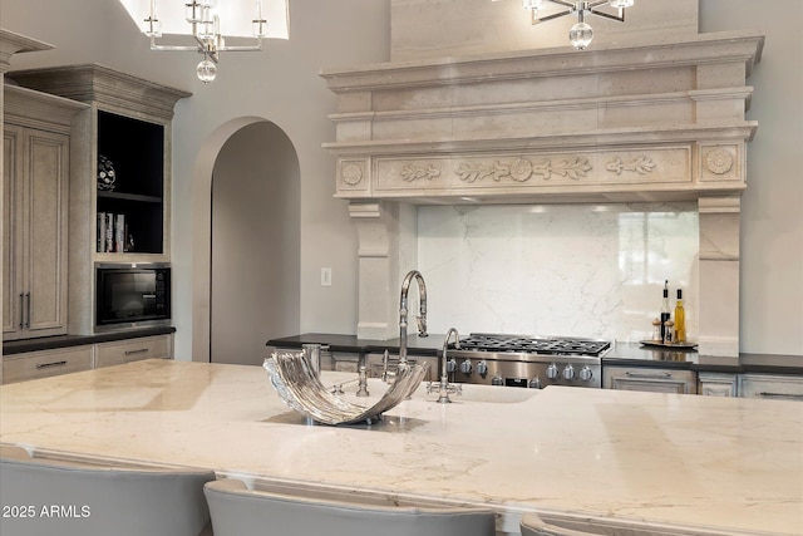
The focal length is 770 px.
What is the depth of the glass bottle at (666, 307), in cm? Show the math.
Endpoints: (666, 279), (665, 342)
True size: about 33.7 cm
Apparent size = sqrt((666 - 665)^2 + (342 - 279)^2) = 63 px
Depth = focal length * true size / apparent size = 770 * 33.7 / 63 = 411.9 cm
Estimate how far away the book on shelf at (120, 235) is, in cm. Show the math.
Endpoints: (120, 214), (119, 253)
True size: about 24.1 cm
Apparent size = sqrt((120 - 119)^2 + (253 - 214)^2) = 39 px
Depth = focal length * true size / apparent size = 770 * 24.1 / 39 = 475.8 cm
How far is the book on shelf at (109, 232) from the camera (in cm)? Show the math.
Endpoints: (110, 213), (109, 252)
True size: about 24.0 cm
Apparent size = sqrt((110 - 109)^2 + (252 - 213)^2) = 39 px
Depth = focal length * true size / apparent size = 770 * 24.0 / 39 = 473.8 cm
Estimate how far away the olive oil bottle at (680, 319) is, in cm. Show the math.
Endpoints: (678, 288), (680, 343)
True size: about 29.1 cm
Apparent size = sqrt((680 - 678)^2 + (343 - 288)^2) = 55 px
Depth = focal length * true size / apparent size = 770 * 29.1 / 55 = 407.4 cm
